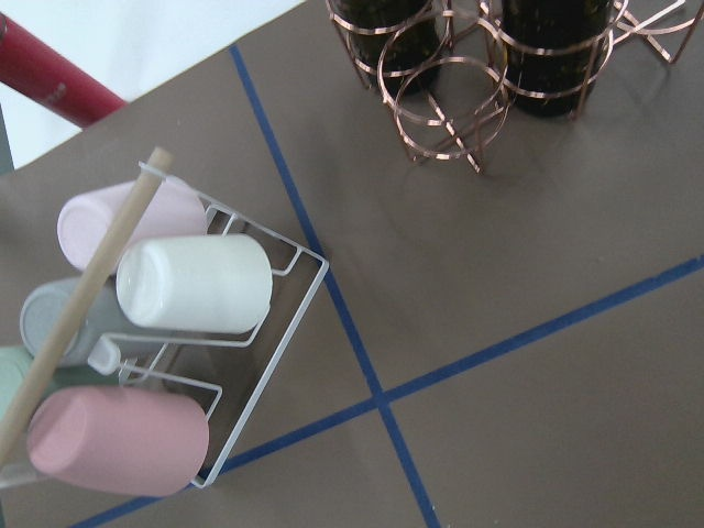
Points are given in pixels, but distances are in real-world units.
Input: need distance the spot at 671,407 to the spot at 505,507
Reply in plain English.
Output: Straight-line distance, the spot at 671,407 to the spot at 505,507: 5.5 in.
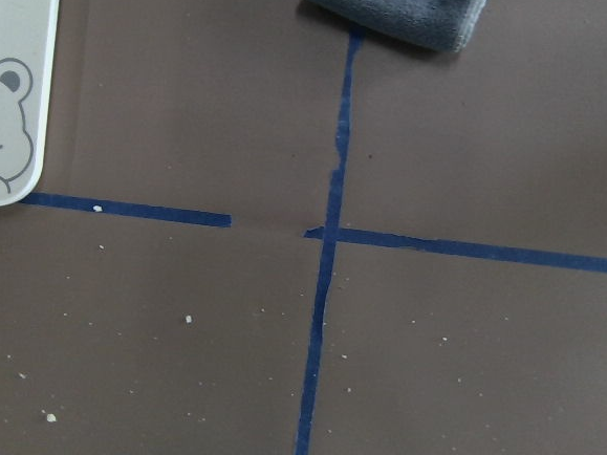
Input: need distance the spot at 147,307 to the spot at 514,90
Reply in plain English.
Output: Straight-line distance, the spot at 147,307 to the spot at 514,90: 11.9 in.
